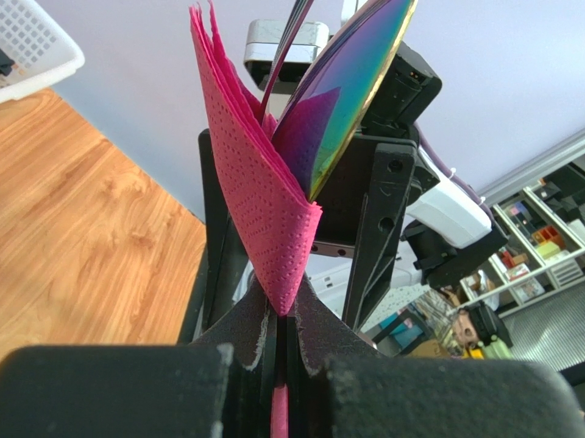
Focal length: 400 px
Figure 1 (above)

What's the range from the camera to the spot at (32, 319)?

Approximately 419 mm

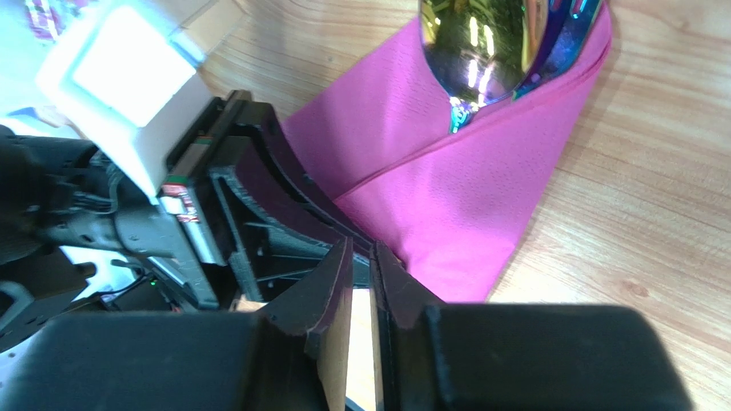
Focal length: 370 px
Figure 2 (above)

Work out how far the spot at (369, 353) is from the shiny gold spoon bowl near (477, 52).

Approximately 242 mm

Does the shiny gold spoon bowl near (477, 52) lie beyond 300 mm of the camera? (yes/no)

No

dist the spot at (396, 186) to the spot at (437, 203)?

Approximately 23 mm

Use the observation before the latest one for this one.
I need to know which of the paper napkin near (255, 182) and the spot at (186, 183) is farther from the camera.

The spot at (186, 183)

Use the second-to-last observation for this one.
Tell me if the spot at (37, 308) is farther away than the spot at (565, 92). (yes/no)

No

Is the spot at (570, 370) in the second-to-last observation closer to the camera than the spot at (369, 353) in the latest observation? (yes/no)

No

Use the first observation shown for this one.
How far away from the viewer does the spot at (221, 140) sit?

Approximately 103 mm

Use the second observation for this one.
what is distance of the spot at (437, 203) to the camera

Approximately 181 mm

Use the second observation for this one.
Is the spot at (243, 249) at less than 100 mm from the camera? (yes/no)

No

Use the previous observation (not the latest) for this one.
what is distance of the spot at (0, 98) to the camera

Approximately 414 mm

